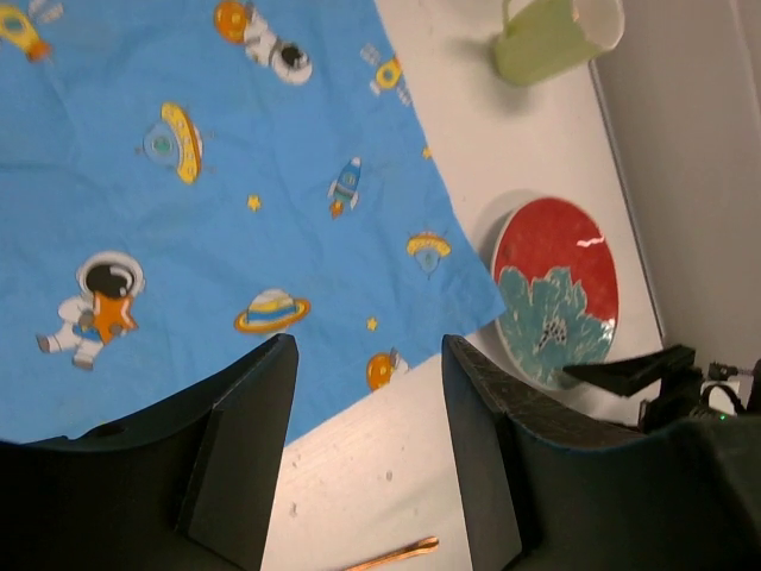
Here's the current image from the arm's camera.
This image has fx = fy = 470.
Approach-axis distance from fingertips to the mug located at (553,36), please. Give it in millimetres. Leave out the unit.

390

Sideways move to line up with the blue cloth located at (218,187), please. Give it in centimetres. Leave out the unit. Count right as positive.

-11.8

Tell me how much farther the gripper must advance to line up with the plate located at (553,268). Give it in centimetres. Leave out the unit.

27.2

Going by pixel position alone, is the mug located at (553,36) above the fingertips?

Yes

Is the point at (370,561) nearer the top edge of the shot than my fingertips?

No

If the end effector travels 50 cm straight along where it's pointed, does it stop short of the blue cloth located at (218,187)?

No

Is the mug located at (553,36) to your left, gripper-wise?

No

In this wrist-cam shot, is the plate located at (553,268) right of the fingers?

Yes

